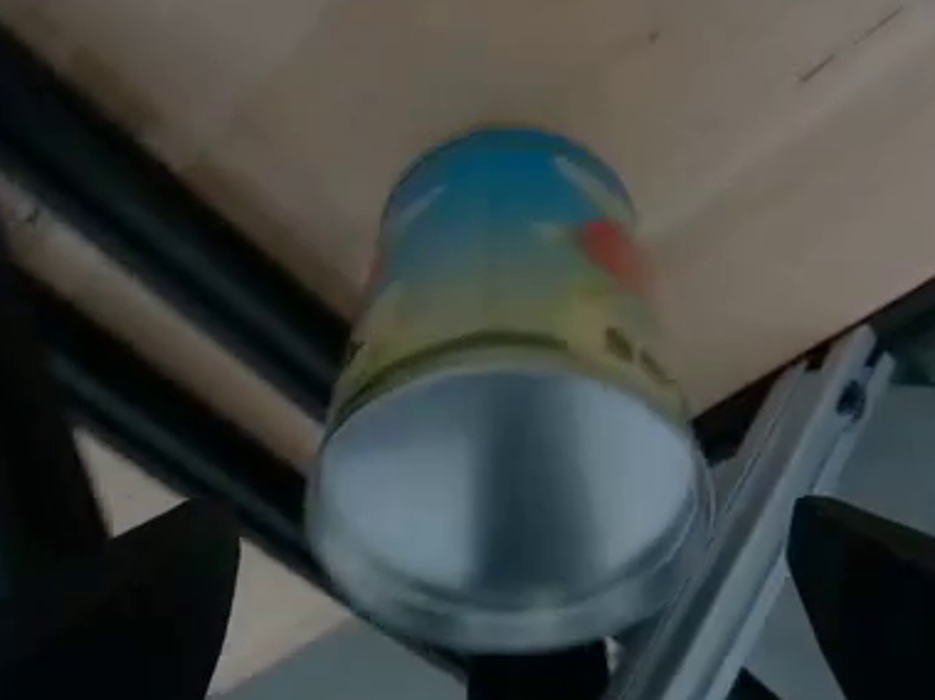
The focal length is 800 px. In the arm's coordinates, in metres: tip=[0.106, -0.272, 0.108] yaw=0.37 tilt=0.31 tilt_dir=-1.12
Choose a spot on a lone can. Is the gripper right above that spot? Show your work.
Lone can: at (506, 459)
Where the gripper would land: (508, 373)
Offset right in the image ~ 0.000 m
Offset up in the image ~ -0.019 m
Image right, in the arm's axes = (cos(yaw), sin(yaw)) = (cos(0.37), sin(0.37)) = (0.932, 0.362)
Image up, in the arm's axes = (-sin(yaw), cos(yaw)) = (-0.362, 0.932)
Move = offset right * image right + offset up * image up = 0.000 * (0.932, 0.362) + (-0.019) * (-0.362, 0.932) = (0.007, -0.018) m
Goal = tip + move = (0.106, -0.272) + (0.007, -0.018) = (0.113, -0.290) m
Length of the move = sqrt(0.007**2 + (-0.018)**2) = 0.019 m
Lined up (within 0.02 m)? 0.019 < 0.02, so yes
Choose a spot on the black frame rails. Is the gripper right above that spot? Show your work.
Black frame rails: at (164, 237)
Where the gripper would land: (508, 373)
Offset right in the image ~ -0.086 m
Offset up in the image ~ -0.015 m (measured parallel to the ground, though from here the point appears above the landing spot)
Image right, in the arm's axes = (cos(yaw), sin(yaw)) = (cos(0.37), sin(0.37)) = (0.932, 0.362)
Image up, in the arm's axes = (-sin(yaw), cos(yaw)) = (-0.362, 0.932)
Move = offset right * image right + offset up * image up = -0.086 * (0.932, 0.362) + (-0.015) * (-0.362, 0.932) = (-0.075, -0.045) m
Goal = tip + move = (0.106, -0.272) + (-0.075, -0.045) = (0.031, -0.317) m
Length of the move = sqrt((-0.075)**2 + (-0.045)**2) = 0.087 m
Lined up (within 0.02 m)? 0.087 >= 0.02, so no
